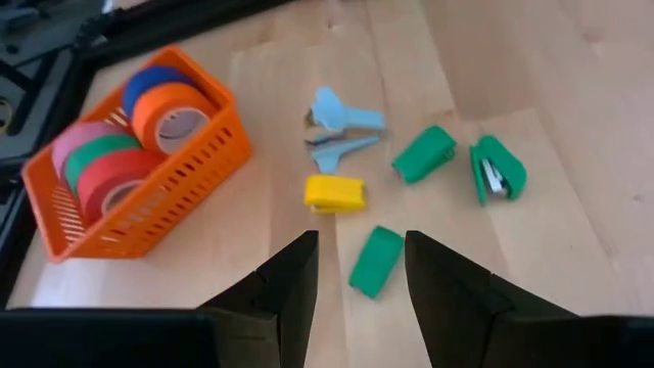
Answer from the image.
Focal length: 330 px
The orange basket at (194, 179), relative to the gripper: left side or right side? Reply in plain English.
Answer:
It's left for the orange basket at (194, 179).
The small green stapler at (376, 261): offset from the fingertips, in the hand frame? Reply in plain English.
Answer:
You'd move 2 centimeters to the right, 4 centimeters down and 6 centimeters forward.
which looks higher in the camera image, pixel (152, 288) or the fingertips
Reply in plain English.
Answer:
The fingertips are higher in the camera image.
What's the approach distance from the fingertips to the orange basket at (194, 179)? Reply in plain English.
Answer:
Still 13 centimeters.
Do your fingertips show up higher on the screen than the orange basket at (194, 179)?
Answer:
No.
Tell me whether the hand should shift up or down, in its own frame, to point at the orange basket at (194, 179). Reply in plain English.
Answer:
For pointing at the orange basket at (194, 179), the required vertical shift in the gripper's own frame is down.
